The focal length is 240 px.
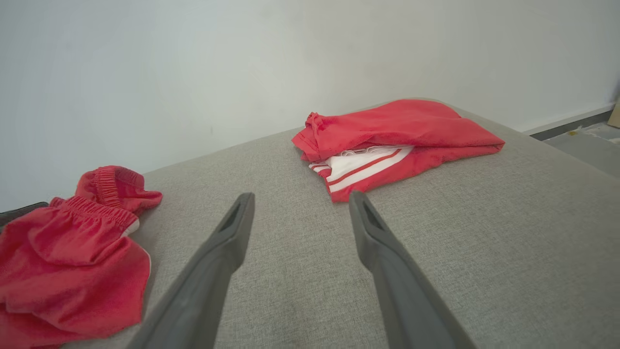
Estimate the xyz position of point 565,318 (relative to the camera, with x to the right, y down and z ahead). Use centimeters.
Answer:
(14.8, 7.3, 12.9)

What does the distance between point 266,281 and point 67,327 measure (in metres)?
0.14

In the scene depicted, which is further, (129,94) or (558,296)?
(129,94)

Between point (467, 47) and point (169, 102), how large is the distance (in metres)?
0.73

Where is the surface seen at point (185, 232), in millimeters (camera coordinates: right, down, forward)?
(-131, 41, 247)

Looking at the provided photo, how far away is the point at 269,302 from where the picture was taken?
17.5 centimetres

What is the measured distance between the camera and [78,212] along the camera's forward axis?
219mm

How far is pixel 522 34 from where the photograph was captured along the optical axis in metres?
0.57

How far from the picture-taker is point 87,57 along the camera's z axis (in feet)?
1.52

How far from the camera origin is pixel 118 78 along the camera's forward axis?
1.619 ft

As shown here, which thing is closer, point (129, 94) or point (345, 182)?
point (345, 182)

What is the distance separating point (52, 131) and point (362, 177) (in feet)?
2.36

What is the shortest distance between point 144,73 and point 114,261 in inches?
19.11

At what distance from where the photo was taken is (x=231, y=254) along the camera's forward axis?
82mm

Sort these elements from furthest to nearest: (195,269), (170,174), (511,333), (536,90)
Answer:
(536,90), (170,174), (511,333), (195,269)

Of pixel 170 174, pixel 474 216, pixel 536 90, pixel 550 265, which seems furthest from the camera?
pixel 536 90

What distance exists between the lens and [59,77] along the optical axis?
0.47 m

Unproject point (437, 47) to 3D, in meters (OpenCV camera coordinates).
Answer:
(0.305, -0.353, 0.564)

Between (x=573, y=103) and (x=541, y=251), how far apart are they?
92.3 centimetres

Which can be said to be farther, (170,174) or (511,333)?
(170,174)

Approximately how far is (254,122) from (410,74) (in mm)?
409

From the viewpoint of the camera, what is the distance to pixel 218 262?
74 millimetres

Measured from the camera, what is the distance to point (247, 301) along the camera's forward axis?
179mm
